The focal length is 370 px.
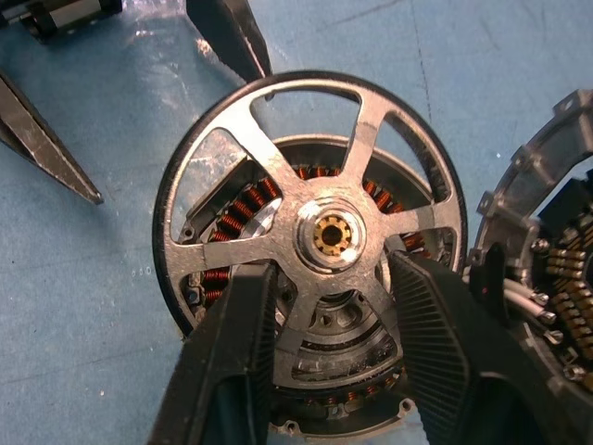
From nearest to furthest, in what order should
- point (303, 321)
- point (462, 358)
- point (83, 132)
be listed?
point (462, 358) < point (303, 321) < point (83, 132)

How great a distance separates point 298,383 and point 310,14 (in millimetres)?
180

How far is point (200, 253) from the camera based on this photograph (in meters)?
0.09

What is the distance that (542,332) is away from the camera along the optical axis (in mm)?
94

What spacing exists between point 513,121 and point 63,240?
226 millimetres

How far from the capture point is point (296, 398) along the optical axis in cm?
10.0

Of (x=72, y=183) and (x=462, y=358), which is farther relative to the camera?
(x=72, y=183)

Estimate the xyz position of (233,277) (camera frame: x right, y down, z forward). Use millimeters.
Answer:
(-13, 11, 77)

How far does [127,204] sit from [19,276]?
0.156ft

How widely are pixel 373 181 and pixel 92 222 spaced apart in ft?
0.37

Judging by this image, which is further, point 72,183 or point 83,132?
point 83,132

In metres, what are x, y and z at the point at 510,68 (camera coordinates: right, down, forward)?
(0.123, -0.089, 0.206)

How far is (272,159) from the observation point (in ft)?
0.29

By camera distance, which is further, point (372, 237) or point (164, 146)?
point (164, 146)

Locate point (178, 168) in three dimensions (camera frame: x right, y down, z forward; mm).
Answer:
(-29, -14, 90)

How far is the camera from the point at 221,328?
2.61 inches

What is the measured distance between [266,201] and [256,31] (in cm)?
8.1

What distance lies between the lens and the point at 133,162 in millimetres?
155

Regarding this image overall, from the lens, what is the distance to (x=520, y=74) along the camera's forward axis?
0.21m

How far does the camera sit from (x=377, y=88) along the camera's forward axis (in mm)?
97

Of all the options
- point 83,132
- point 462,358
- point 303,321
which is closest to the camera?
point 462,358

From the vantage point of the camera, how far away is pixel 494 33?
0.690ft

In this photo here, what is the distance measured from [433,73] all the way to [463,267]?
0.442ft
